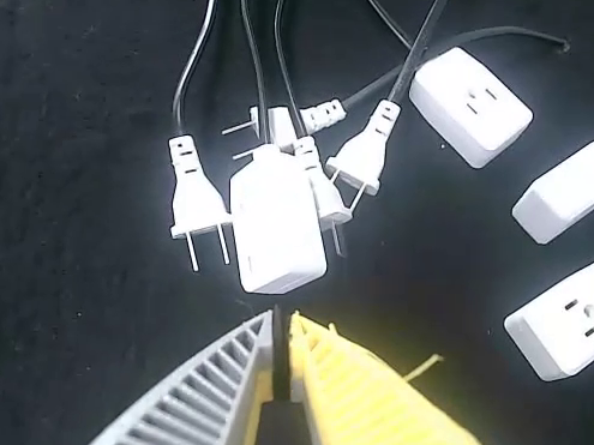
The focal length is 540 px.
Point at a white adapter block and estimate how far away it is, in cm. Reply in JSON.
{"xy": [564, 194], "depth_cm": 21.1}
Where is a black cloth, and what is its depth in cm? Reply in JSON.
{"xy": [88, 304], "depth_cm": 20.5}
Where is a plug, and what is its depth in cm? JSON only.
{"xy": [575, 322], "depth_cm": 20.3}
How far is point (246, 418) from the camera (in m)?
0.098
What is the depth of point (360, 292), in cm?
21.7
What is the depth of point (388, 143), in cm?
24.0
